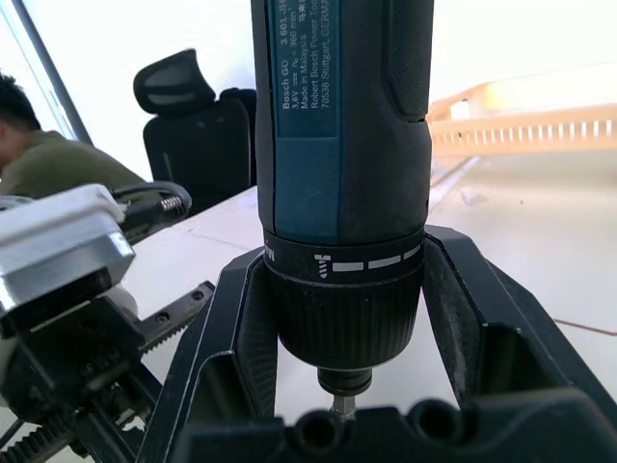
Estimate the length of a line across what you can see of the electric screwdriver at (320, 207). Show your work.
Actual size ≈ 3.5 cm
Edge pixels: (259, 207), (427, 207)
Apparent size = 427 − 259 = 168 px
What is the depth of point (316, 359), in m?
0.086
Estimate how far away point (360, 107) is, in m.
0.065
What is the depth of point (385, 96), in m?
0.066
